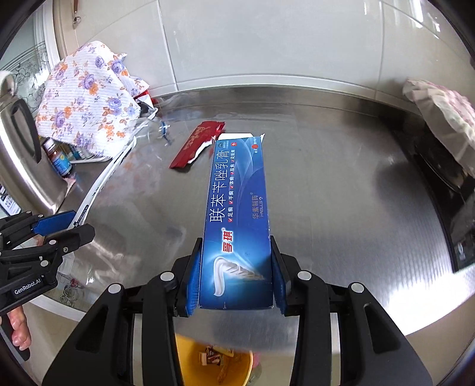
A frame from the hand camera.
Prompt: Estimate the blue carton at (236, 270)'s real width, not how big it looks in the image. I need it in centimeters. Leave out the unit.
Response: 4

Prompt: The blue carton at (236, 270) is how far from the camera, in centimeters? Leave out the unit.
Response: 9

